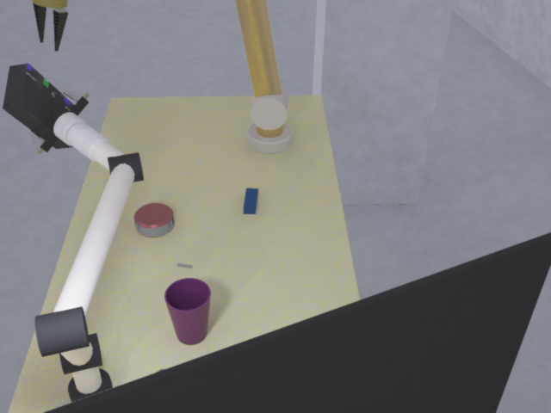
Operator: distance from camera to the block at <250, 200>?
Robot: 1.48 meters
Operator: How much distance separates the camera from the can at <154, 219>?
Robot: 1.39 meters
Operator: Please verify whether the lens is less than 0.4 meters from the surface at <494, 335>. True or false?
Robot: false
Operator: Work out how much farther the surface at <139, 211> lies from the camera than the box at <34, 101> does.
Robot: 0.19 meters
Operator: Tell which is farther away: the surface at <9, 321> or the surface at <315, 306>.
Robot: the surface at <9, 321>
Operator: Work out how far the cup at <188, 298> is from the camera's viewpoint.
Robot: 1.18 meters
